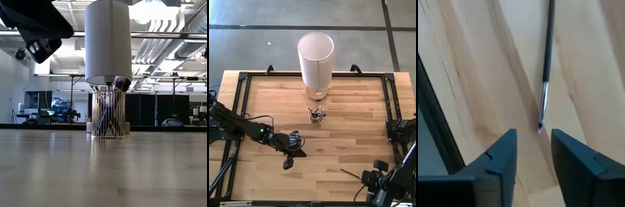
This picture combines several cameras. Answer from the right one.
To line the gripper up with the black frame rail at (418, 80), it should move 117 mm to the left and 9 mm up.
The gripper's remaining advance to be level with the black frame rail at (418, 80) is 96 mm.
